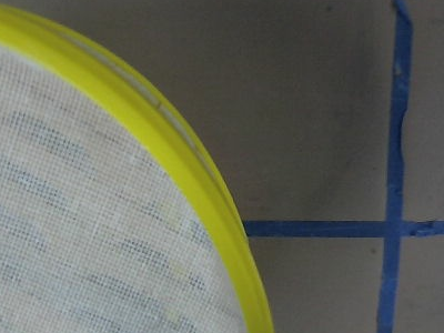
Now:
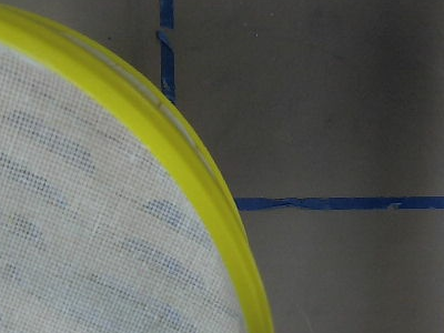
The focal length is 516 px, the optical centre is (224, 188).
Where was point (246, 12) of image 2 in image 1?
out of view
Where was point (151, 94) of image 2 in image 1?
moved
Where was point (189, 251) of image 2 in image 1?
moved
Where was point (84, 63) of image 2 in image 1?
moved
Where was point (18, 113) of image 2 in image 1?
moved
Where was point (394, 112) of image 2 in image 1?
out of view
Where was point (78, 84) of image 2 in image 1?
moved
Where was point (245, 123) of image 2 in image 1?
out of view
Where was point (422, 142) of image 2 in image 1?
out of view
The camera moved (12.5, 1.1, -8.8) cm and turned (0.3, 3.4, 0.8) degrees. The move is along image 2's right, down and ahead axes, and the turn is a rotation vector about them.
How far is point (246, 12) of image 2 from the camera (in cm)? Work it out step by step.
In image 1: out of view, so can't triangulate
Depth ≈ 38.4 cm
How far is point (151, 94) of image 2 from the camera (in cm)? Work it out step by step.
In image 1: it moved, so can't triangulate
Depth ≈ 14.5 cm
